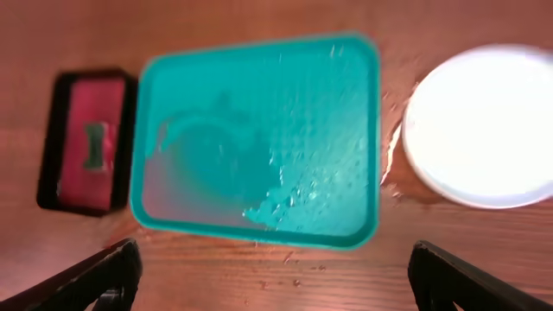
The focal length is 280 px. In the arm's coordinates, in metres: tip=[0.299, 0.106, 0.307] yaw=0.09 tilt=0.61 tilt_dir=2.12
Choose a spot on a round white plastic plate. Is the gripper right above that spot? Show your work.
Round white plastic plate: pixel (484, 130)
Spot straight below the gripper: (340, 205)
Error right in the image ~ 0.174 m
Error up in the image ~ 0.095 m
Image right, in the arm's axes = (cos(yaw), sin(yaw)) = (cos(0.09), sin(0.09)) = (0.996, 0.090)
Image up, in the arm's axes = (-sin(yaw), cos(yaw)) = (-0.090, 0.996)
Move = error right * image right + error up * image up = 0.174 * (0.996, 0.090) + 0.095 * (-0.090, 0.996) = (0.165, 0.110) m
Goal = tip + move = (0.299, 0.106) + (0.165, 0.110) = (0.464, 0.216) m
Distance to move = sqrt(0.165**2 + 0.110**2) = 0.198 m
Lined up (within 0.02 m)? 0.198 >= 0.02, so no
